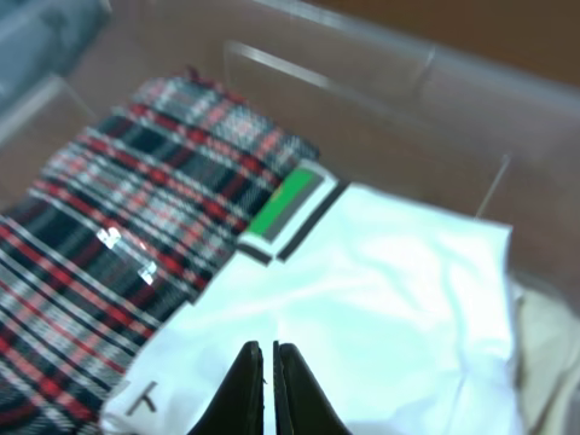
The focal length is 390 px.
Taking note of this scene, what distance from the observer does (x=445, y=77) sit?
0.762 ft

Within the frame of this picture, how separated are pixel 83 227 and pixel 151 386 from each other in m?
0.095

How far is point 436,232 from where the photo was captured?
212 millimetres

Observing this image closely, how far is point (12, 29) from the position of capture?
0.232m

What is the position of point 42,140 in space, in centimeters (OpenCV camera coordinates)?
(-17.3, -5.4, 26.7)

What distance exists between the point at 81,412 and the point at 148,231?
3.47 inches

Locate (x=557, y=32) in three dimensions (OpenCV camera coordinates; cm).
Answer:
(20.8, -14.4, 30.8)

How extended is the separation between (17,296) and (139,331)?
0.064 metres

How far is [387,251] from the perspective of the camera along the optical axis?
8.12 inches

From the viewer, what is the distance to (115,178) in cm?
22.6

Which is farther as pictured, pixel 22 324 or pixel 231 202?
pixel 231 202

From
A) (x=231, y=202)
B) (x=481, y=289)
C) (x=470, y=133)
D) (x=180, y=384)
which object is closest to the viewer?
(x=180, y=384)

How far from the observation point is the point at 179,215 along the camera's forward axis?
21.2 cm

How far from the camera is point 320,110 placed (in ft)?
0.863

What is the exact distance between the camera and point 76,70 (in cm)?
27.4

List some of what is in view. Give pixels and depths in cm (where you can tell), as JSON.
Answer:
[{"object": "plaid garment", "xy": [100, 278], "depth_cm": 19.1}, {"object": "beige cloth", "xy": [554, 338]}, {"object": "white garment", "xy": [401, 301], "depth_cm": 19.4}]

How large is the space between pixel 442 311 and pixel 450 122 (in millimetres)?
121

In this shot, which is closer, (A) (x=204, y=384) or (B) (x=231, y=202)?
(A) (x=204, y=384)
